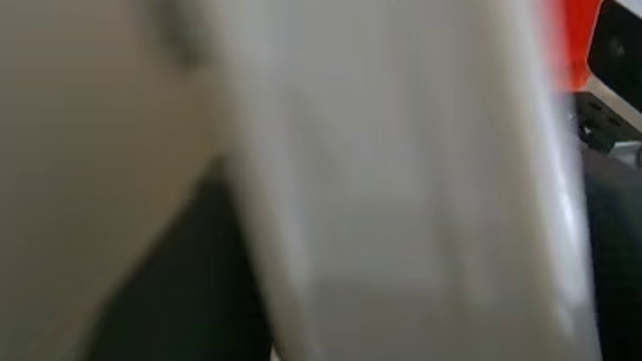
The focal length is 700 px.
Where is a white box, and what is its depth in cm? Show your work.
Location: (377, 187)
Opposite edges: (239, 198), (568, 133)
Span in pixels = sqrt((568 - 239)^2 + (198 - 133)^2) = 335 px
True span: about 3.0 cm
Depth = focal length * true span / span in pixels = 700 * 3.0 / 335 = 6.3 cm
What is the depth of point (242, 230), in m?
0.067
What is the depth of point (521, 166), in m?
0.061
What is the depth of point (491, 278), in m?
0.061
